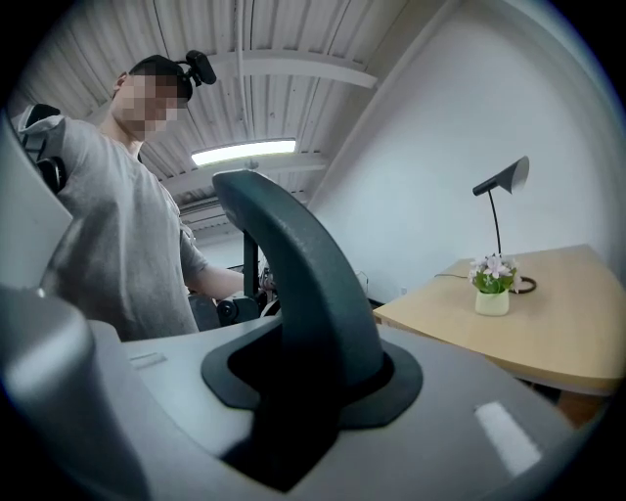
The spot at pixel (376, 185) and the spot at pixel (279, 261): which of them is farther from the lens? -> The spot at pixel (376, 185) is further away.
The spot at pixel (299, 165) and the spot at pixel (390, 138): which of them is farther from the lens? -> The spot at pixel (299, 165) is further away.
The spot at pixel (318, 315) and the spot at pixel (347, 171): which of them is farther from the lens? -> The spot at pixel (347, 171) is further away.
